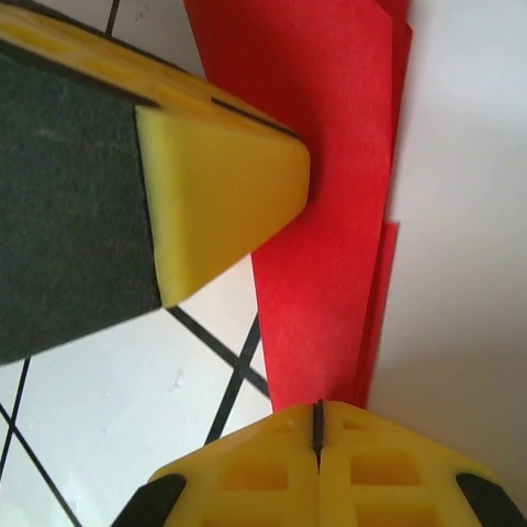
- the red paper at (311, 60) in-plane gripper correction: 0.2 cm left, 7.1 cm up.
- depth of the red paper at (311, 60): 9.5 cm.
